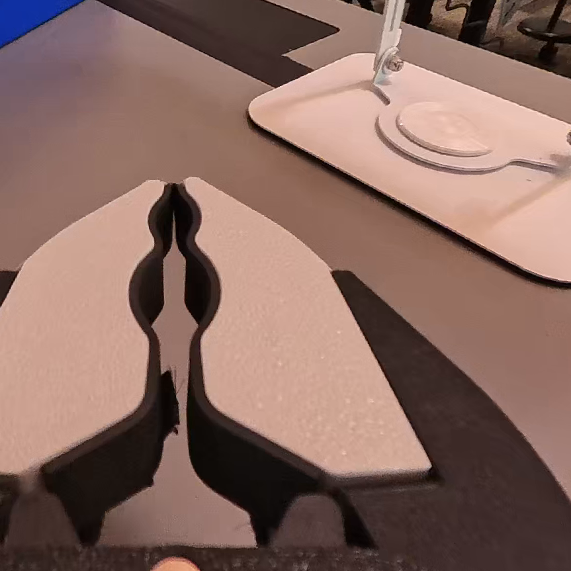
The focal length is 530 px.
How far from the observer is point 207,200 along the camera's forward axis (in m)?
0.114

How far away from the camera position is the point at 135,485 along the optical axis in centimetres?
7.6

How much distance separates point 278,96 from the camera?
37.8 centimetres

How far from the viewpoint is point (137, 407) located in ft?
0.233

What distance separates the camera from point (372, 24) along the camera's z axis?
0.506 meters

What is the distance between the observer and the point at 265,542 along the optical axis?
18.0cm

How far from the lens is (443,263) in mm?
292

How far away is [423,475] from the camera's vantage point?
7.2 centimetres

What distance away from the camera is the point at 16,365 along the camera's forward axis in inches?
2.86
